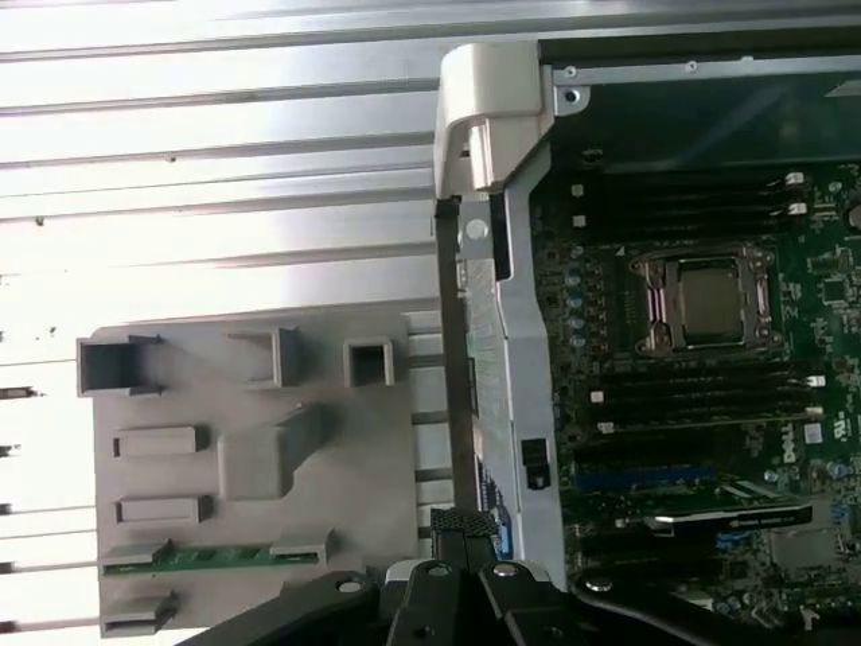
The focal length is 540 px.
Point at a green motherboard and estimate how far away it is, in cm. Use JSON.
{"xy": [701, 292], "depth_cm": 35.6}
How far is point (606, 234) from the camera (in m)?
0.36
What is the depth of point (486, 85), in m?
0.21
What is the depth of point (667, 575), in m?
0.35
